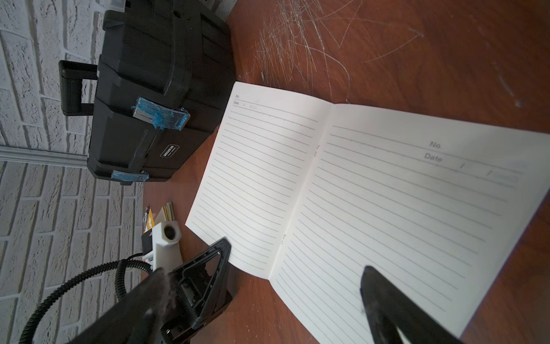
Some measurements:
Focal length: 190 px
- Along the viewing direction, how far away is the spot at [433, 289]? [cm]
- 12.6 cm
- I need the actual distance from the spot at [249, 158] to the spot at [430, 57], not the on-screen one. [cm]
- 18.4 cm
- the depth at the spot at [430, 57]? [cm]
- 14.2 cm
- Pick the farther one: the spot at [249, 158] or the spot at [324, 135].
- The spot at [249, 158]
